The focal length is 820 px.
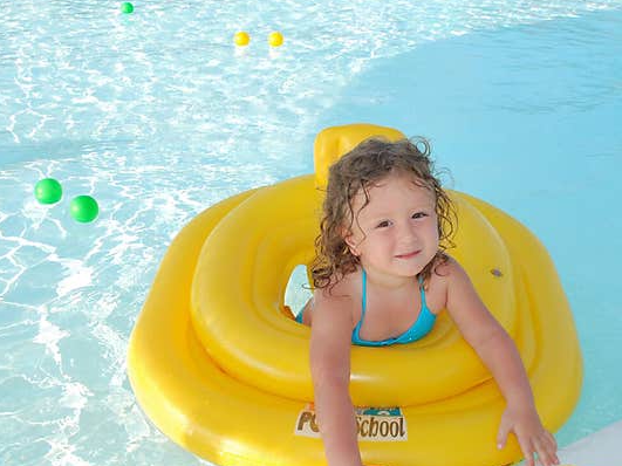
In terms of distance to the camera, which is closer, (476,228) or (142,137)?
(476,228)

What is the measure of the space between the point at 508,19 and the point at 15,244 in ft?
16.2

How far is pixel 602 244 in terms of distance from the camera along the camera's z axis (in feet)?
10.9

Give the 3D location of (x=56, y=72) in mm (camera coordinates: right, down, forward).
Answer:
(-1706, -1084, 5725)

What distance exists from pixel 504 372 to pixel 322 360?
1.39 feet

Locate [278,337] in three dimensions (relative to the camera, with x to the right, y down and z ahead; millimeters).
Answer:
(-78, 252, 1973)

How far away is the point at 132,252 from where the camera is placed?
10.9ft

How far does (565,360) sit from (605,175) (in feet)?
6.99

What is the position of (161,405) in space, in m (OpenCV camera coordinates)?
(-0.36, 0.41, 1.97)

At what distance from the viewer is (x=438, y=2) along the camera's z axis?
7.51 m

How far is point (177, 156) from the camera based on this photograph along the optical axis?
14.0 ft

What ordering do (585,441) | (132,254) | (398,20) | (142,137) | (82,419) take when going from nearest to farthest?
(585,441)
(82,419)
(132,254)
(142,137)
(398,20)

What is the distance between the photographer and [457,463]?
173cm

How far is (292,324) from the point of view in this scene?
2.05m

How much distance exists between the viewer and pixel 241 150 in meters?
4.36

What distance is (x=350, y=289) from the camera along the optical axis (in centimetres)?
190

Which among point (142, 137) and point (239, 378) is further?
point (142, 137)

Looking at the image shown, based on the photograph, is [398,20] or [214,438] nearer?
[214,438]

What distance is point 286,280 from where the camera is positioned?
241 cm

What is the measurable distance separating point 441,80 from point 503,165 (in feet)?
4.80

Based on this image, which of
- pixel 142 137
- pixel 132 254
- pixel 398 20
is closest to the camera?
pixel 132 254

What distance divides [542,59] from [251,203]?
4.00 m

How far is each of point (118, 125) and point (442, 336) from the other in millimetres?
3173
